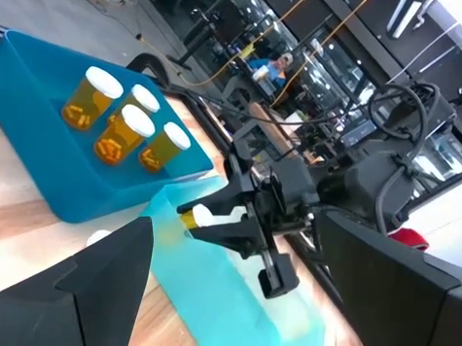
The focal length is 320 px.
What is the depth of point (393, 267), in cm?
6.9
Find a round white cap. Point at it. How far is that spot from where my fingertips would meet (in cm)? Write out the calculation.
Where the fingertips would meet: pixel (235, 229), depth ≈ 11.0 cm
Round white cap: pixel (176, 133), depth ≈ 45.0 cm
Ahead = object depth - fingertip depth = 45.0 - 11.0 = 34.0 cm
Right of the fingertips ≈ -5.3 cm
Down from the fingertips ≈ -7.7 cm
Straight-line distance = sqrt(ahead^2 + right^2 + down^2) = sqrt(34.0^2 + (-5.3)^2 + (-7.7)^2) = 35.3 cm
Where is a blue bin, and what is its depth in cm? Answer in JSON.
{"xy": [89, 189], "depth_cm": 26.5}
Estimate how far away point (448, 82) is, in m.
3.334
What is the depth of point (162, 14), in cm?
404.4
